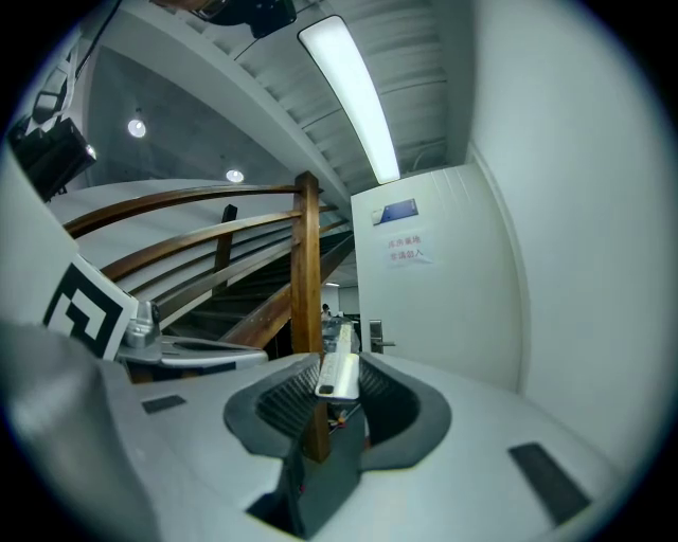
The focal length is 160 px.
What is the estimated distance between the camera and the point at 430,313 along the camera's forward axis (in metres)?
0.745

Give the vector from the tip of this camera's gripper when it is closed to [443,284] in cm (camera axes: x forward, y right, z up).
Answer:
(62.7, 53.4, 0.0)

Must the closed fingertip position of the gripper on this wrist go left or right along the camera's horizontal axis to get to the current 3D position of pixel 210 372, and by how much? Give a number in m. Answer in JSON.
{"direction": "left", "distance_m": 0.093}

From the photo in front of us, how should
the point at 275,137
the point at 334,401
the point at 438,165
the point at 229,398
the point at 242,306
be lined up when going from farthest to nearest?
the point at 438,165
the point at 242,306
the point at 275,137
the point at 334,401
the point at 229,398

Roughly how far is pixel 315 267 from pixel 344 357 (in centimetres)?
101.7

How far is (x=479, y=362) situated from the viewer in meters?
0.578

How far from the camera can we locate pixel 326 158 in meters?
1.304

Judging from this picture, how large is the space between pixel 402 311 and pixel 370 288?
0.225m

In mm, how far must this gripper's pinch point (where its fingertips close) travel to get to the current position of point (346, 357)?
15

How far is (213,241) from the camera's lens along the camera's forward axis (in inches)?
67.76

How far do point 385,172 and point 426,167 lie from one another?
638mm

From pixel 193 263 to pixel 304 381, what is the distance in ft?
7.084

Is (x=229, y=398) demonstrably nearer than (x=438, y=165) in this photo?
Yes

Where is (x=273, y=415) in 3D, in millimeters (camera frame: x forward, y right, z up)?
(56, -31, -66)

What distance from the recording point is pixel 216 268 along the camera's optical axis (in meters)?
1.702

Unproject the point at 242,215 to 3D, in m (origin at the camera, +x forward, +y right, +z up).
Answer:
(2.044, -1.427, 0.852)

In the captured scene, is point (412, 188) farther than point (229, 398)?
Yes

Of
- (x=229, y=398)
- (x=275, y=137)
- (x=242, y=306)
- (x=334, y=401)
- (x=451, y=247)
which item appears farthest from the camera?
(x=242, y=306)

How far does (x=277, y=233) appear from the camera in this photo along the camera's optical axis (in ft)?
8.718

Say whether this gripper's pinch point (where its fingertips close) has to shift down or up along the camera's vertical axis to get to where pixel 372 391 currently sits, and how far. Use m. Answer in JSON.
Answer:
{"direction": "down", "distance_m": 0.019}

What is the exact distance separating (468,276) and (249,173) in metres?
2.553

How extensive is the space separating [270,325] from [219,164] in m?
2.116

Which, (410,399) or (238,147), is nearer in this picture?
(410,399)

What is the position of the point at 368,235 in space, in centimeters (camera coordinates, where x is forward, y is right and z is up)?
(98.2, 17.6, 24.1)

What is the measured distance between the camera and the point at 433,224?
0.792 m

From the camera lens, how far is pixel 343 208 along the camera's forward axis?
1.757 m

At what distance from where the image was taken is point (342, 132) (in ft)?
3.451
